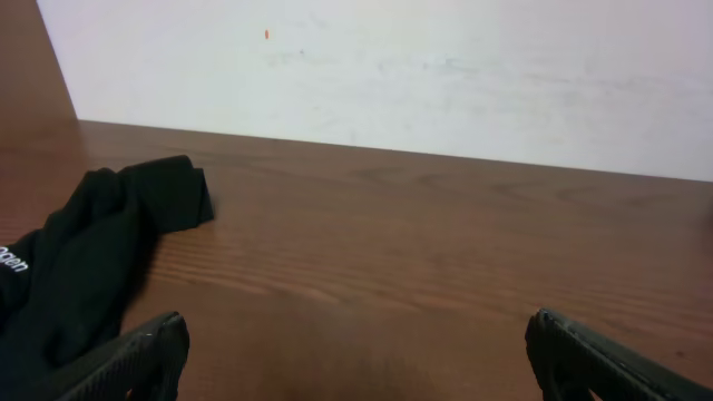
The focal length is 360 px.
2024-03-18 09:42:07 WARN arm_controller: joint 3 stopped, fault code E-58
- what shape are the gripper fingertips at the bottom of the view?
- tapered, with angled tips
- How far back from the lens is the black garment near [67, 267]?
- 269 mm
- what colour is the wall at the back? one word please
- white
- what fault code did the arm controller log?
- fault code E-58
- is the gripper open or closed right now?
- the gripper is open.
